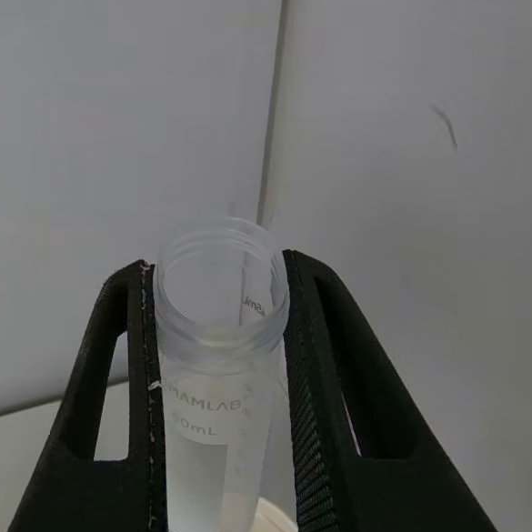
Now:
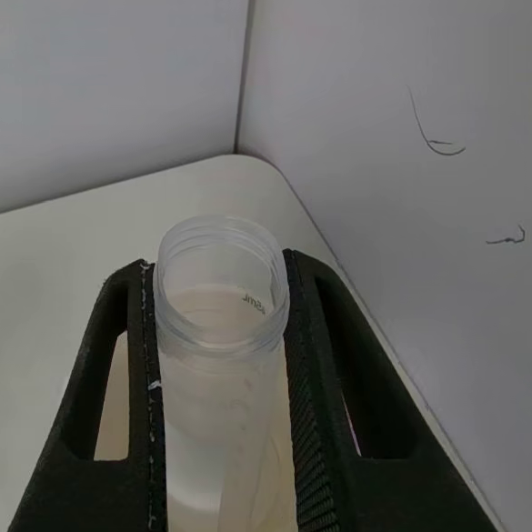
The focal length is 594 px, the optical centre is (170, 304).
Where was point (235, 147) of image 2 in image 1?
hidden
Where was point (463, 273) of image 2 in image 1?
hidden
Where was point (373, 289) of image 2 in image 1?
hidden
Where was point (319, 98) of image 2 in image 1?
hidden
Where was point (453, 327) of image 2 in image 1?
hidden
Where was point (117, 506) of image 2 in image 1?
on the gripper
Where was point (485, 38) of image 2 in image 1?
[395, 346]
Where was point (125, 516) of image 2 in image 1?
on the gripper
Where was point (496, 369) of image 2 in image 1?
out of view
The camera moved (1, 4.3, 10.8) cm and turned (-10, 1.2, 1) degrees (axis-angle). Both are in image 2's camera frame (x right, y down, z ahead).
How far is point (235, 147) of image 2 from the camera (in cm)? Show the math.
In image 1: hidden, so can't triangulate
Depth ≈ 35.9 cm
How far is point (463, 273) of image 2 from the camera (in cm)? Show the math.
In image 1: hidden, so can't triangulate
Depth ≈ 20.1 cm
